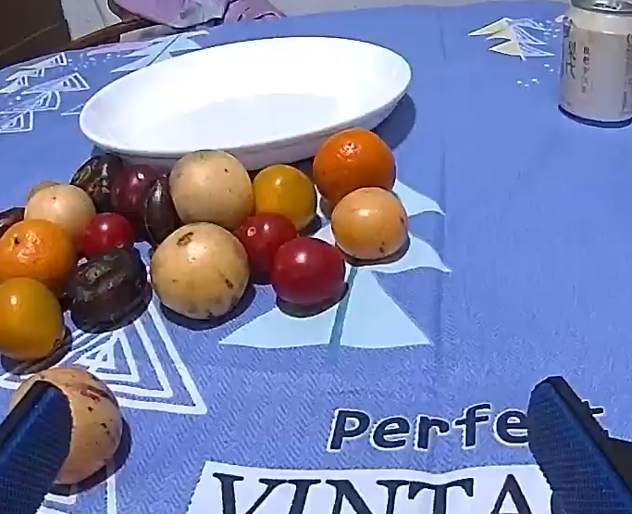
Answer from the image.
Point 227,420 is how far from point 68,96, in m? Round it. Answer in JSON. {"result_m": 0.49}
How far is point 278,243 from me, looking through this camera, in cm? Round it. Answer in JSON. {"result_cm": 26}
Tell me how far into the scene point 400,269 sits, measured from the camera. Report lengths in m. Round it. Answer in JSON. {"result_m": 0.27}
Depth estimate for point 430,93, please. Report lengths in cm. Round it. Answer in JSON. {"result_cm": 46}
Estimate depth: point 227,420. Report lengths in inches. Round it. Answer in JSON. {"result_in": 8}
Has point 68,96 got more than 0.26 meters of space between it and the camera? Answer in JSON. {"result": true}
